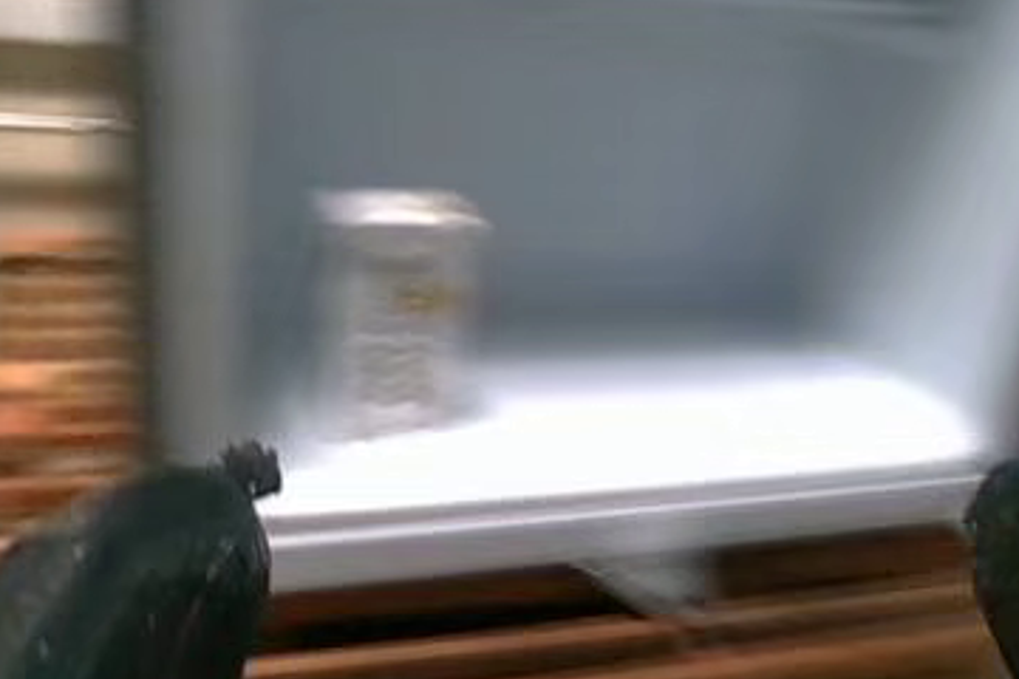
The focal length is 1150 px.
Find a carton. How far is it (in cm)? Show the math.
Position in the image: (397, 306)
Edges: (393, 431), (402, 190)
Apparent size = √((402 − 393)² + (431 − 190)²) = 241 px
Real size ≈ 9.9 cm
Depth = focal length × real size / apparent size = 1150 × 9.9 / 241 = 47.2 cm
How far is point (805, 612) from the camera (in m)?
0.474
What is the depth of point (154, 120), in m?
0.340
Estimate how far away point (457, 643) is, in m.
0.429
